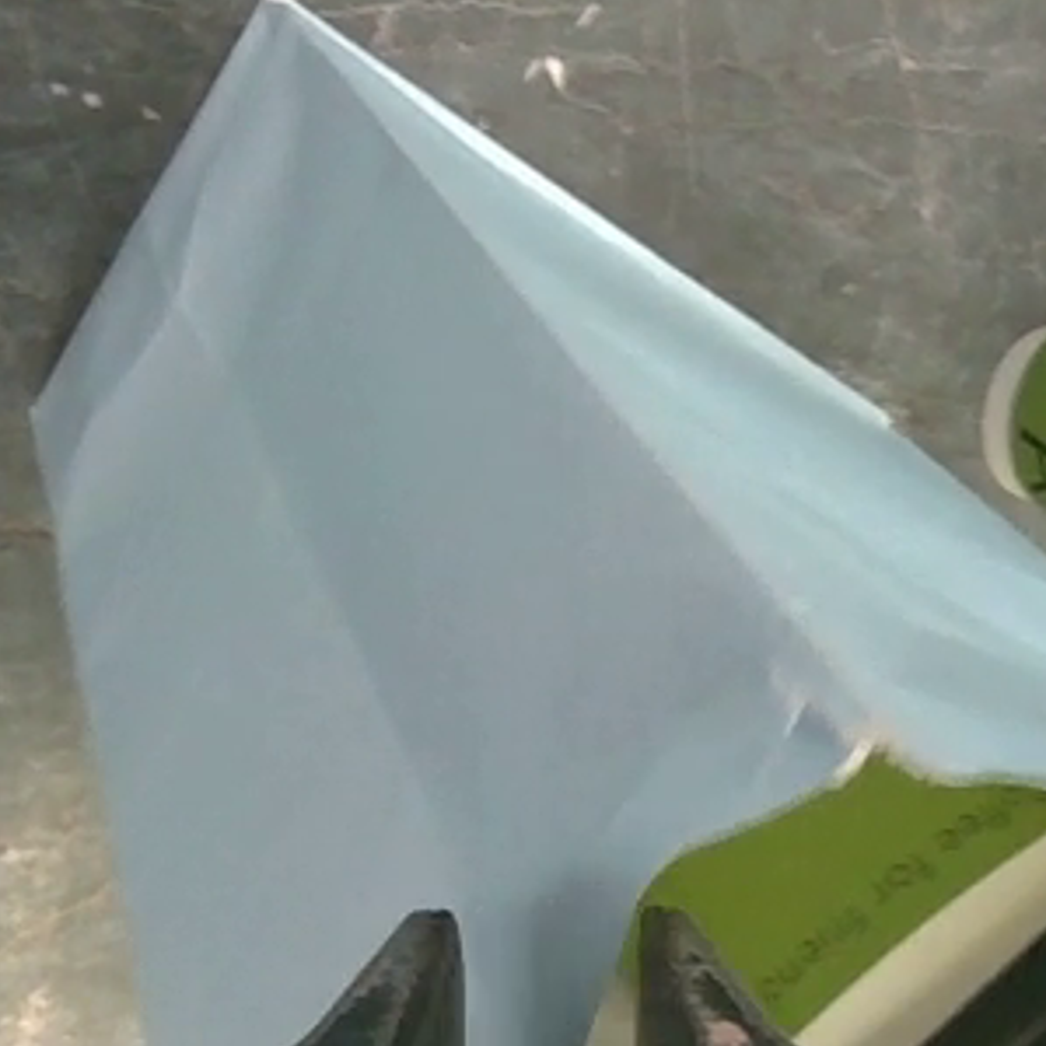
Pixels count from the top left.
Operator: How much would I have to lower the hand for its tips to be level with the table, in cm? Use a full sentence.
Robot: The tool tip's height over the table is 25.6 centimeters.
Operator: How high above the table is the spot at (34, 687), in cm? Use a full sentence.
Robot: Measured up from the table, the spot at (34, 687) is at 0.0 centimeters.
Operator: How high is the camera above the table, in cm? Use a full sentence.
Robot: The camera is 37.1 centimeters above the table.
